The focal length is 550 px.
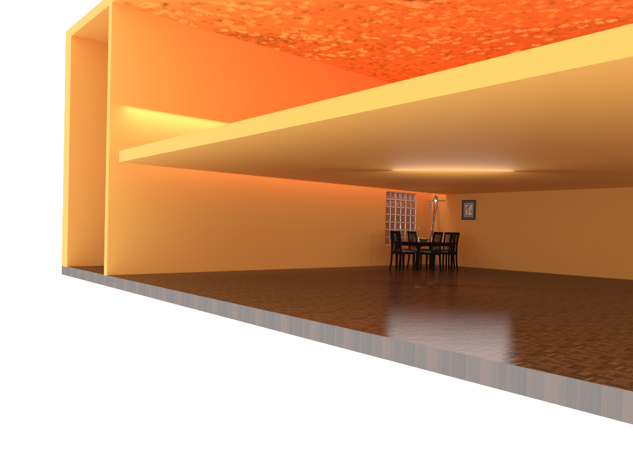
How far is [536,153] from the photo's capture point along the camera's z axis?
245 inches

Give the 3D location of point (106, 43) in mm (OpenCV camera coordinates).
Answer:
(-3968, -3653, 10333)

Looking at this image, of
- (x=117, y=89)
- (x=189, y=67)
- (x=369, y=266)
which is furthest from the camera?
(x=369, y=266)

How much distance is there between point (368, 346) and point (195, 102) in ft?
21.5

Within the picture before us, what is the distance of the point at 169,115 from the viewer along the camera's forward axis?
9081 millimetres

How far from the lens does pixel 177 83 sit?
915 cm

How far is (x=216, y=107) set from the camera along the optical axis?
9.66 metres

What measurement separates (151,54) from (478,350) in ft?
24.2

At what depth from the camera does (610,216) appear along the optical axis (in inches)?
411

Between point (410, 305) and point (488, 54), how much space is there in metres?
6.60

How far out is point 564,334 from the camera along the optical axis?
4374 mm

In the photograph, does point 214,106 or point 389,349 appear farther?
point 214,106

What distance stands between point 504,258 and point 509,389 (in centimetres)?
931

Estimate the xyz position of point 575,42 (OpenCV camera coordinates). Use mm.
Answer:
(1434, -1079, 3032)

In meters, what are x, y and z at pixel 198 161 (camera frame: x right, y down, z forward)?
(-1.69, -1.08, 7.83)

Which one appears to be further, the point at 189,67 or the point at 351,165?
the point at 189,67

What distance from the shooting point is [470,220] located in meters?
12.8

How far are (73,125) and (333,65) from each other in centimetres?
520

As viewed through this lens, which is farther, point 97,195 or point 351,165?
point 97,195

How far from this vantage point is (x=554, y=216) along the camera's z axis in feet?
37.0

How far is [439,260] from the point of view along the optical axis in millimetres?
11302

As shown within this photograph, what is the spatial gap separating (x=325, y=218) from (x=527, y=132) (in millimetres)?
6652

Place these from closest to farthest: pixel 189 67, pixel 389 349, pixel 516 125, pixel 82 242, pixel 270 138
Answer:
pixel 389 349
pixel 516 125
pixel 270 138
pixel 189 67
pixel 82 242
